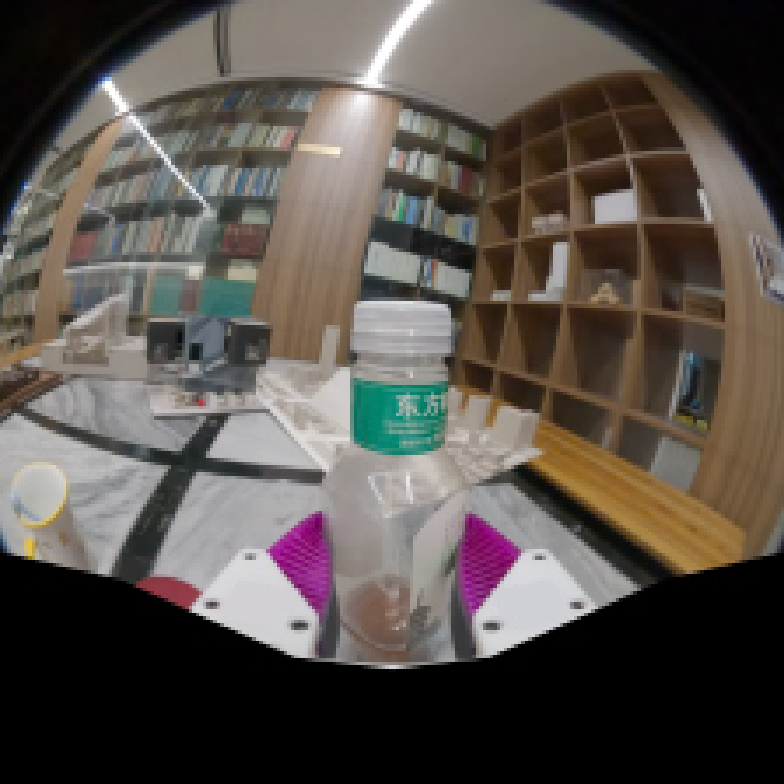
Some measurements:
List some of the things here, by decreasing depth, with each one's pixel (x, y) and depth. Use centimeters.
1. wooden bookshelf: [435, 155]; 209.8 cm
2. book: [250, 215]; 203.7 cm
3. book: [232, 299]; 194.9 cm
4. book: [239, 239]; 185.9 cm
5. book: [166, 295]; 177.2 cm
6. white architectural model: [316, 418]; 67.9 cm

